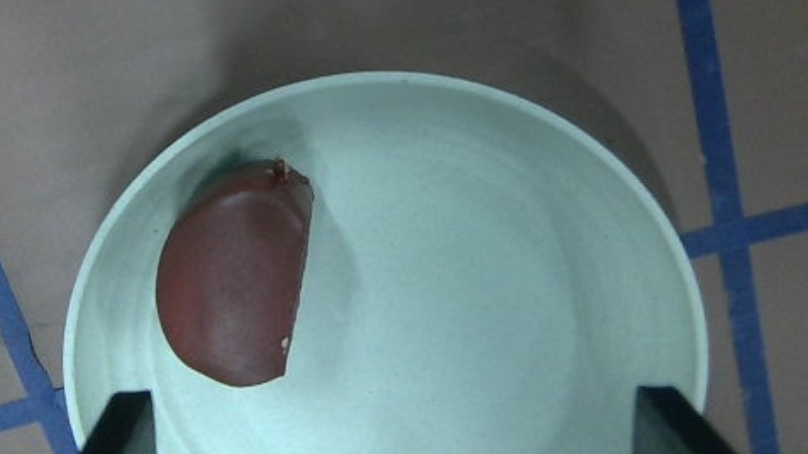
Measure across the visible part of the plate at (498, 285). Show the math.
Actual size ≈ 18.8 cm
Edge pixels: (71, 301), (698, 301)
Apparent size = 698 − 71 = 627 px
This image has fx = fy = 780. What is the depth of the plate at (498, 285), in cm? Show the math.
Distance = focal length × actual size ÷ apparent size = 780 × 18.8 ÷ 627 = 23.4 cm
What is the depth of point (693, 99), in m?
0.247
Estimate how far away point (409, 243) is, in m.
0.256
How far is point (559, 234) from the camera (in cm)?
25.2
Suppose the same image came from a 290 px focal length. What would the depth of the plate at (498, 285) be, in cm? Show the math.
Distance = focal length × actual size ÷ apparent size = 290 × 18.8 ÷ 627 = 8.7 cm
